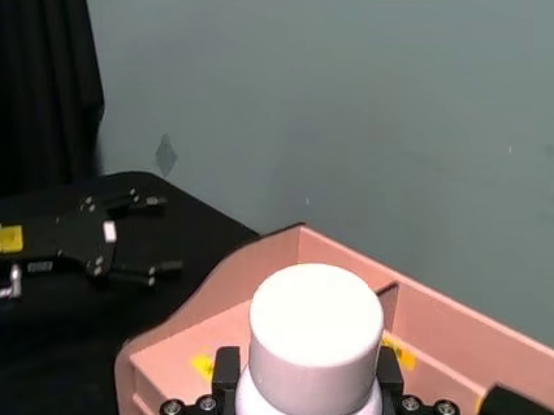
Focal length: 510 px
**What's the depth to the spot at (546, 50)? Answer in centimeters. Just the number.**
40.9

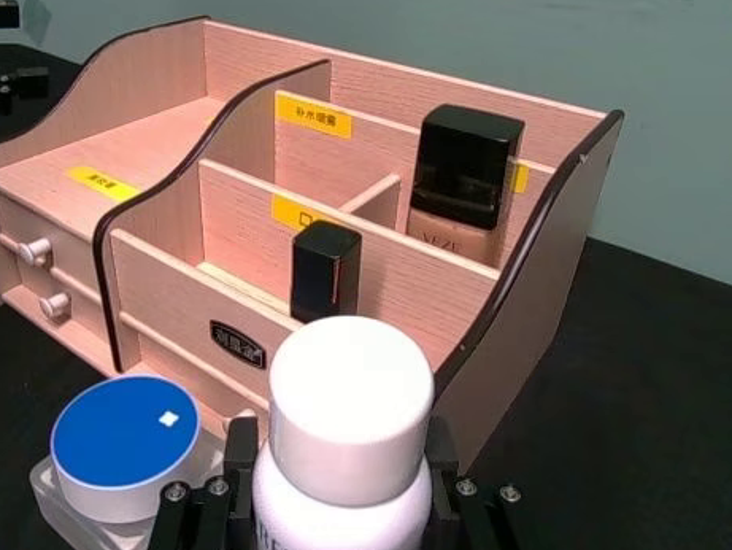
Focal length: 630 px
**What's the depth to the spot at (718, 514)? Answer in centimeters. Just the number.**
28.9

